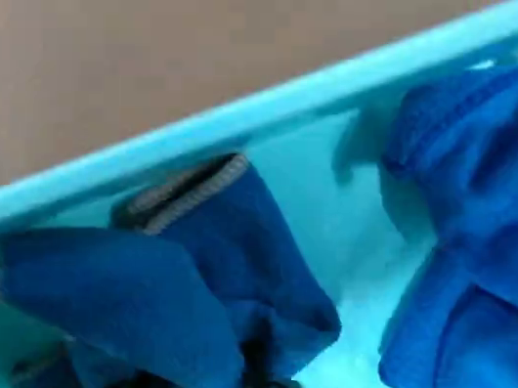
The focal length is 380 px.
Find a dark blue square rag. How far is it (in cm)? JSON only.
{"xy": [162, 297], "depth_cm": 11.2}
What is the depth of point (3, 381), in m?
0.152
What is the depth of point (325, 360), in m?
0.165
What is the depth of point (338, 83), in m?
0.077
